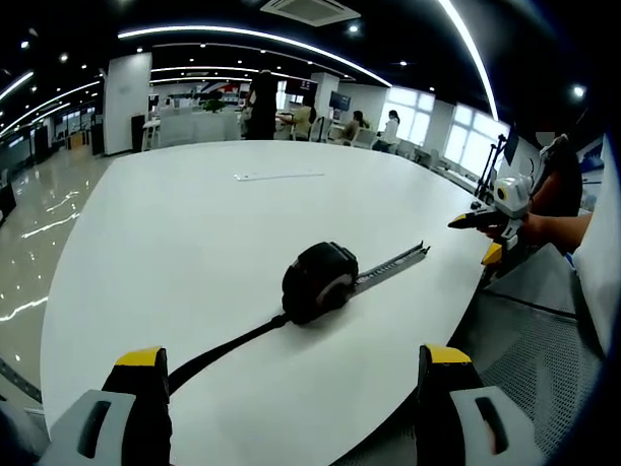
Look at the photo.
Order the case at [319, 280] and pixel [354, 185] by distance to the camera: which is closest?
Answer:
That's the case at [319, 280].
How far does the camera sit from pixel [249, 341]? I need it in cm. Round it.
Answer:
It's about 20 centimeters away.
Tell me how far into the scene pixel [376, 92] sits, measured from the camera. I need it in cm. Round it.
Answer:
Its depth is about 572 centimeters.
Which would the camera see as farther away: pixel [224, 174] or pixel [249, 314]?
Answer:
Pixel [224, 174] sits farther back.
What is the distance between the camera and pixel [195, 392]? I need it in cm. Round it.
Answer:
The depth is 14 centimeters.
At what distance from the camera does pixel [321, 112] appear? I need it in cm. Round it.
Answer:
572 centimeters.
